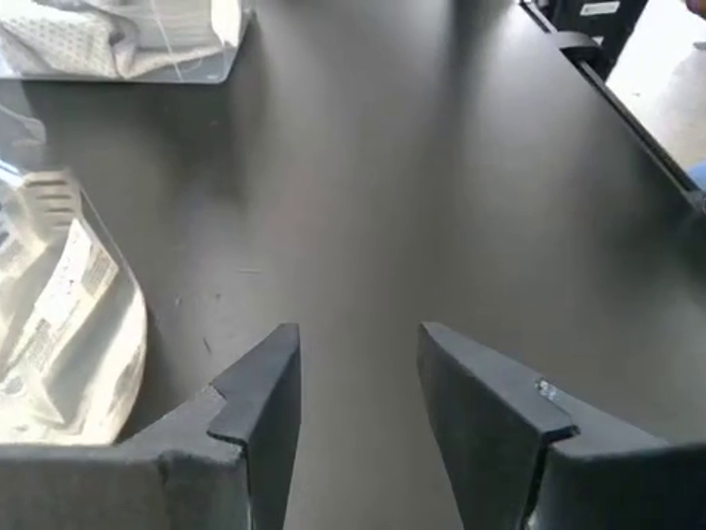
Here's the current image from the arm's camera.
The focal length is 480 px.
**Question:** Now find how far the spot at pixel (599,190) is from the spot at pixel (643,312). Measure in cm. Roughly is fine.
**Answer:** 9

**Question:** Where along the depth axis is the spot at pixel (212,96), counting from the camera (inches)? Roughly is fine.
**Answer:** 14

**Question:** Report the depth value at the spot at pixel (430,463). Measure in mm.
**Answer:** 209

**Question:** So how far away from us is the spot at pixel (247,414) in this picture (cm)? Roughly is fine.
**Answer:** 6

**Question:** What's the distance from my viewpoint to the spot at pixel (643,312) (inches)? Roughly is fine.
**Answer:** 10

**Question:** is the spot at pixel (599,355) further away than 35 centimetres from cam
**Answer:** nope

